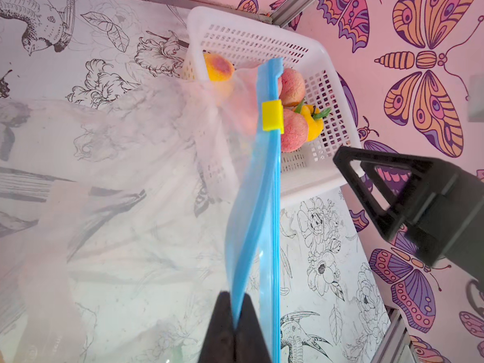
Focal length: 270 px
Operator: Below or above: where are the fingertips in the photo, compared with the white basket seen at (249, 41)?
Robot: below
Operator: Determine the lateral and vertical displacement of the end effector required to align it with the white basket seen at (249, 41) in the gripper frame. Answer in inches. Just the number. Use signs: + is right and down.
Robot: (0.9, -1.7)
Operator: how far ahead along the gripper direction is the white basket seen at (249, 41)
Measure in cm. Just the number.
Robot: 38.6
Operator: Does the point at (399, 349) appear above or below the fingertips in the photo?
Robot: below
